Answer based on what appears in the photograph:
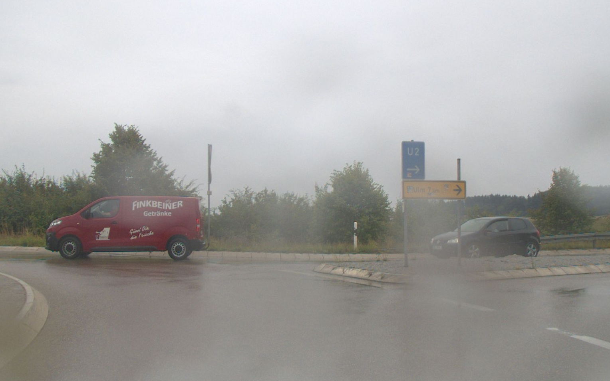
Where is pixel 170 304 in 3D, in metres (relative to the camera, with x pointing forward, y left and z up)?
(10.32, 2.17, -1.75)

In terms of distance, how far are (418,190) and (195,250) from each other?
7.52 m

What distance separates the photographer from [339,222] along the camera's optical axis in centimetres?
3114

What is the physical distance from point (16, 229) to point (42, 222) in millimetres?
1996

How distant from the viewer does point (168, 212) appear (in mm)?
19710

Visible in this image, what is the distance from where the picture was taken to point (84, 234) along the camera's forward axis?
1941 centimetres

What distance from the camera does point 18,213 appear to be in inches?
1216

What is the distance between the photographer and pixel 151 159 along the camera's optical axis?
3000cm

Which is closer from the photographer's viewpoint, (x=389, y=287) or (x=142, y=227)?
(x=389, y=287)

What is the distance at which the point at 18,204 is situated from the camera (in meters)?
31.2

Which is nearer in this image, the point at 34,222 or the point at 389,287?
the point at 389,287

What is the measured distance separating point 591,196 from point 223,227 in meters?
22.9

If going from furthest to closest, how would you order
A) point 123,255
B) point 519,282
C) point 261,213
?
point 261,213 → point 123,255 → point 519,282

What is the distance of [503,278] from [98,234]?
1184cm

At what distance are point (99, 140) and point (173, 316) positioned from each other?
22.4 meters

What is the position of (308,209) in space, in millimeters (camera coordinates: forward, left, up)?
(39071, -187, -1088)

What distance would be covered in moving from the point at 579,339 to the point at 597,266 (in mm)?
10371

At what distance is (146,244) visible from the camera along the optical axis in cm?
1963

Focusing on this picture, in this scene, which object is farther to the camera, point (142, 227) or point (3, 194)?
point (3, 194)

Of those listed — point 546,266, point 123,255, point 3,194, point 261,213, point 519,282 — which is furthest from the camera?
point 261,213

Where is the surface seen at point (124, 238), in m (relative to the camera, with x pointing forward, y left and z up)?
(19.56, 5.52, -1.40)

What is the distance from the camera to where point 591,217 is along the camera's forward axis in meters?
38.3

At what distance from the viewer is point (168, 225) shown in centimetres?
1975
